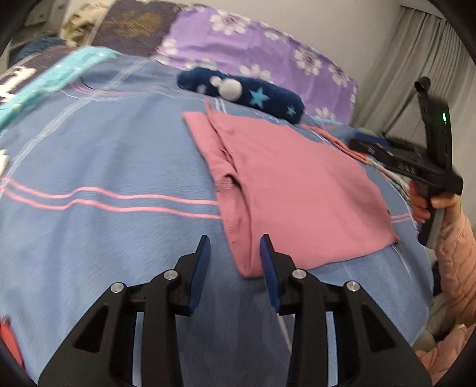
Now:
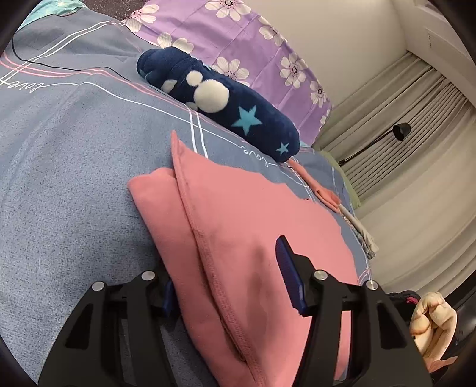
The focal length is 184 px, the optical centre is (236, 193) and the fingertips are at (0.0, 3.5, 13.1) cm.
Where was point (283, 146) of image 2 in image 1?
[291, 109]
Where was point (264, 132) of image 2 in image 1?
[272, 103]
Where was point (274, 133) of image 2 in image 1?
[279, 101]
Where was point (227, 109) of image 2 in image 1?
[243, 94]
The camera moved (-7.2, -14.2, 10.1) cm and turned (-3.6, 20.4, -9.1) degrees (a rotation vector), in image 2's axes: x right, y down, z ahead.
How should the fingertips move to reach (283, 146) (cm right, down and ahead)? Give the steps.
In image 1: (291, 109)
Lens distortion: too large to triangulate
Depth ≈ 34.5 cm
Right of the camera ≈ 9.4 cm
Down from the camera ≈ -9.3 cm
Offset = (right, down, depth) - fingertips = (9.4, -9.3, 34.5) - (0.0, 3.5, 13.1) = (9.4, -12.8, 21.4) cm
If I closed now, would that point be between the fingertips? no
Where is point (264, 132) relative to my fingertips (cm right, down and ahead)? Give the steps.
In image 1: (272, 103)
Lens distortion: too large to triangulate
Depth ≈ 32.8 cm
Right of the camera ≈ 5.3 cm
Down from the camera ≈ -11.4 cm
Offset = (right, down, depth) - fingertips = (5.3, -11.4, 32.8) - (0.0, 3.5, 13.1) = (5.3, -14.9, 19.7) cm
If I closed now, would that point be between the fingertips? no
